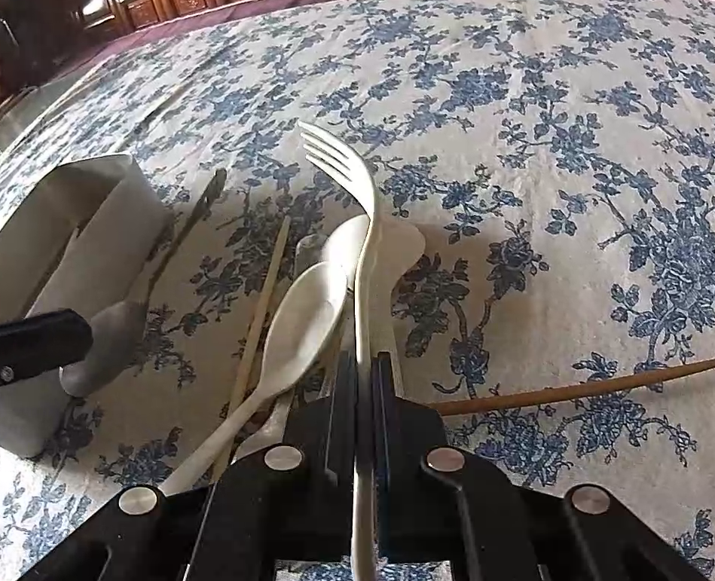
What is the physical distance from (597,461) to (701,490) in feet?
0.157

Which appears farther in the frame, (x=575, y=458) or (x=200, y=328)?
(x=200, y=328)

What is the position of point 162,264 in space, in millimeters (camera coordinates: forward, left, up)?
(285, 128, 16)

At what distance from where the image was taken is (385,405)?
0.100 m

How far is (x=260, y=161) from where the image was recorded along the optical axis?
33.0cm

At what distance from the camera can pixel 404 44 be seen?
0.409m

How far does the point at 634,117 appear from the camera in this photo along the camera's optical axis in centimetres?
26.5

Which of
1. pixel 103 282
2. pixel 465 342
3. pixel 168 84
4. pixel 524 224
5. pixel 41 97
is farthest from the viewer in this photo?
pixel 41 97

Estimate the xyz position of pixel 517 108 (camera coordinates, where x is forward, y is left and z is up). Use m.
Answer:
(0.300, -0.115, 0.129)

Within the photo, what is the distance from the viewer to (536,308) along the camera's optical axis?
0.661 feet

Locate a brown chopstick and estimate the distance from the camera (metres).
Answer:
[585, 386], 0.173 metres

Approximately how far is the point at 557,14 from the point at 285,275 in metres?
0.402

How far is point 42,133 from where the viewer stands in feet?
1.834

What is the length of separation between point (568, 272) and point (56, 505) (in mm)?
290

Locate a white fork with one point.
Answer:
(365, 298)

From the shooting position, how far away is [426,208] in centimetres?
25.8

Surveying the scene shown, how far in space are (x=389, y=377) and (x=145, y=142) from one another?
407 mm

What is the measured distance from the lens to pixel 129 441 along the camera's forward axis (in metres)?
0.207

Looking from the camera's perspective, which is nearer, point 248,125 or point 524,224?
point 524,224

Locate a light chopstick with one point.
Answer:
(261, 318)
